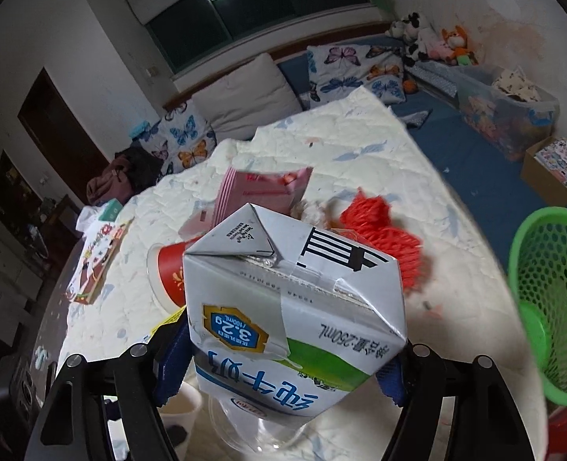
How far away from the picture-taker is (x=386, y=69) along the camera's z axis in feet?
3.627

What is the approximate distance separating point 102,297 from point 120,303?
0.300ft

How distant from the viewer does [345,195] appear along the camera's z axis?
0.306m

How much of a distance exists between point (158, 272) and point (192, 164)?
1.438m

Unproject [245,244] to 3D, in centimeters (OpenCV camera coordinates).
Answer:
(-1.1, 0.4, 7.4)

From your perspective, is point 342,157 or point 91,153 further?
point 91,153

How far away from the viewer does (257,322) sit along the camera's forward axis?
65mm

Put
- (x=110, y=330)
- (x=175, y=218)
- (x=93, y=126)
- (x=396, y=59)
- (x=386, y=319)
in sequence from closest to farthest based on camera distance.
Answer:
(x=386, y=319) < (x=110, y=330) < (x=175, y=218) < (x=396, y=59) < (x=93, y=126)

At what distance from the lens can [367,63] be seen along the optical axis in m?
1.119

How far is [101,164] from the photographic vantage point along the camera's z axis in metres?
1.864

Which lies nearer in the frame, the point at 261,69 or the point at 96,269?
the point at 96,269

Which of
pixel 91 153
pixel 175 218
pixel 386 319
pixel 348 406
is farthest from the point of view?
pixel 91 153

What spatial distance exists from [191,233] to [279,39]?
219.9cm

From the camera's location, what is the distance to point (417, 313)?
7.01 inches

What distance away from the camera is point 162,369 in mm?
60

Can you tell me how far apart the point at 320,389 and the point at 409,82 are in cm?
157.1

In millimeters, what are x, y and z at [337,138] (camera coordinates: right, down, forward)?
(96, -165, 408)

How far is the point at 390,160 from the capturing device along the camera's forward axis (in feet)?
1.047

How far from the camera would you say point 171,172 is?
60.42 inches

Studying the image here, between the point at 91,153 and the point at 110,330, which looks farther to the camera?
the point at 91,153

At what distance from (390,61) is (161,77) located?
1.914 meters

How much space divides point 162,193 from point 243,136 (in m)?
1.004

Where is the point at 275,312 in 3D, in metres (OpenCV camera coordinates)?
(-0.002, 0.022, 0.062)
